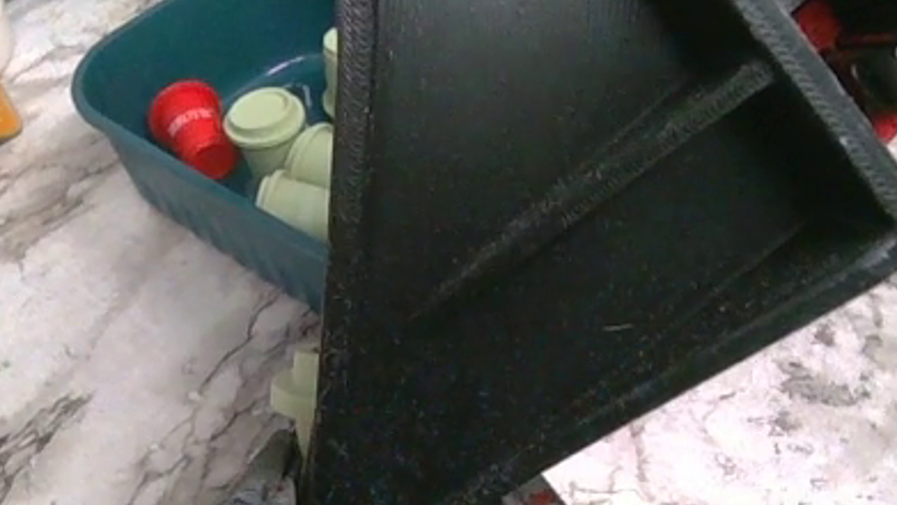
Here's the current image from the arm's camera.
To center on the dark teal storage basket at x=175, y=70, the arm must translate left.
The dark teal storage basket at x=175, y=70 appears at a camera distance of 450 mm.
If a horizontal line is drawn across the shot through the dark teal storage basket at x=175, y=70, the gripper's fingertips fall below it.
